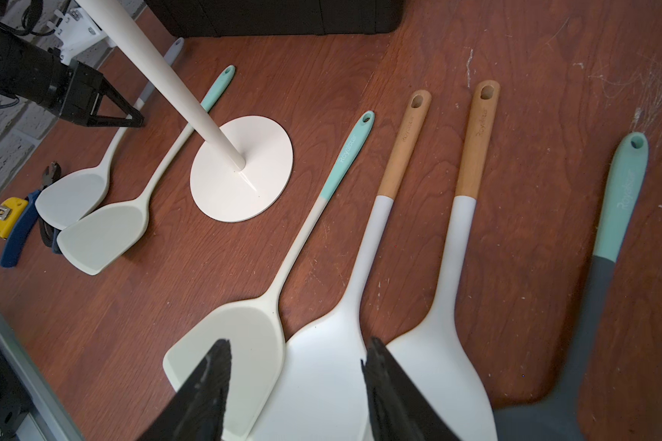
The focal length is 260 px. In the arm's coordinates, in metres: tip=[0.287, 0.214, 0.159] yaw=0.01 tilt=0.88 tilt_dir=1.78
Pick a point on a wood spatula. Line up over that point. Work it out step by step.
Wood spatula: at (321, 360)
Spot straight below the gripper: (337, 336)
Gap right in the image ≈ -0.014 m
Gap up in the image ≈ -0.018 m
Image right, in the arm's axes = (cos(yaw), sin(yaw)) = (cos(0.01), sin(0.01)) = (1.000, 0.010)
Image up, in the arm's axes = (-sin(yaw), cos(yaw)) = (-0.010, 1.000)
Move = gap right × image right + gap up × image up = -0.014 × (1.000, 0.010) + (-0.018) × (-0.010, 1.000) = (-0.014, -0.018) m
Target = tip + move = (0.287, 0.214) + (-0.014, -0.018) = (0.273, 0.196) m
Length of the move = √((-0.014)² + (-0.018)²) = 0.023 m
Lined up before moving (within 0.02 m)? 0.023 ≥ 0.02, so no
